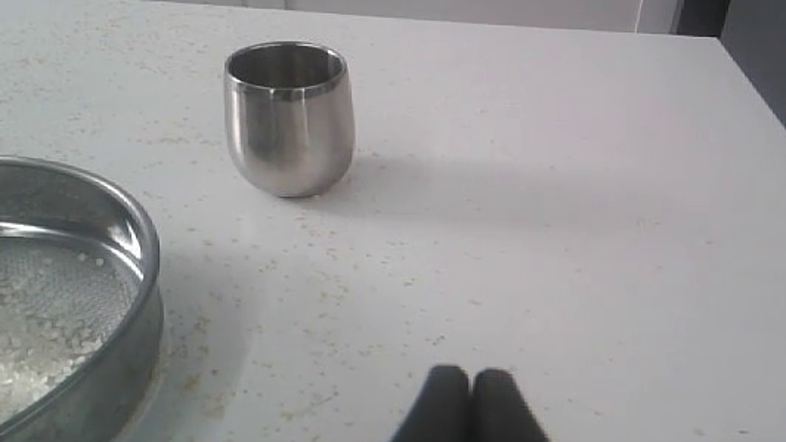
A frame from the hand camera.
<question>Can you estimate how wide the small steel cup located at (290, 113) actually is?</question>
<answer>Approx. 7.3 cm.</answer>
